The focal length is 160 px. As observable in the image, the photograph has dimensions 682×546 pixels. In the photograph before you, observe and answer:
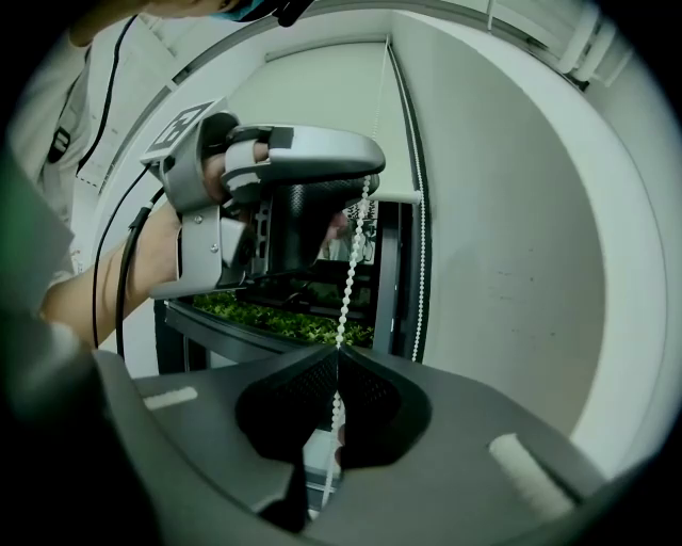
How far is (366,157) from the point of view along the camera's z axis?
10.4cm

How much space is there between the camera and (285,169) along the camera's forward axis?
3.98 inches

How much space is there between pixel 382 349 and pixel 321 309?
1.395 ft

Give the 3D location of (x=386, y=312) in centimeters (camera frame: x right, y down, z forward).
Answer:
(7.6, 7.5, 27.1)

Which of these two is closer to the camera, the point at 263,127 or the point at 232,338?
the point at 263,127

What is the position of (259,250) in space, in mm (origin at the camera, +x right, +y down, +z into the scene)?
(-69, -17, 125)

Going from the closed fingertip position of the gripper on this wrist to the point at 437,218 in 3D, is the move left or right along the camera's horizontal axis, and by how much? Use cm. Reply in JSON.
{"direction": "right", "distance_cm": 15.8}

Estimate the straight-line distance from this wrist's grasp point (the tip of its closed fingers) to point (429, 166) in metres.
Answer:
0.329

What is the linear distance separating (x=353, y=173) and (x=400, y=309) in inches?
9.50

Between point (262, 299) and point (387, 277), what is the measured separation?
2.044 feet

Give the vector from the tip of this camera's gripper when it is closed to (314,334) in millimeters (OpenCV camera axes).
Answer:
(-116, 233, 576)

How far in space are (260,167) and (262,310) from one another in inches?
34.69

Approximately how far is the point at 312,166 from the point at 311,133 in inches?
1.09

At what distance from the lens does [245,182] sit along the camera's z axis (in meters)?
0.103

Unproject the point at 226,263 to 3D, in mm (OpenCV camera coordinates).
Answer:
(-79, -4, 96)

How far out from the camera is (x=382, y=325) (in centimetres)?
26.9

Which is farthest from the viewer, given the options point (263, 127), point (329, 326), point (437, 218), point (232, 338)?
point (329, 326)

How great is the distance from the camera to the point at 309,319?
0.739m

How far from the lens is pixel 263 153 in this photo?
98mm

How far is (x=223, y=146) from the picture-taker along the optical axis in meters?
0.098

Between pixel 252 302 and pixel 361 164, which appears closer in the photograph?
pixel 361 164

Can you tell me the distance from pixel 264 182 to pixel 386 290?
0.240m

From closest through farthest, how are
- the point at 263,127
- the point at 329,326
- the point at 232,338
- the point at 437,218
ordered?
the point at 263,127 < the point at 437,218 < the point at 232,338 < the point at 329,326

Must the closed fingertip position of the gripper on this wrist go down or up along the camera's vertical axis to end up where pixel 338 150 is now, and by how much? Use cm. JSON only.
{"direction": "up", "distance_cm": 13.9}

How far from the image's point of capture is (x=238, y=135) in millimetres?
94

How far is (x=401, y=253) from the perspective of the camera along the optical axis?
11.36 inches

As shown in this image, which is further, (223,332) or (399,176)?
(223,332)
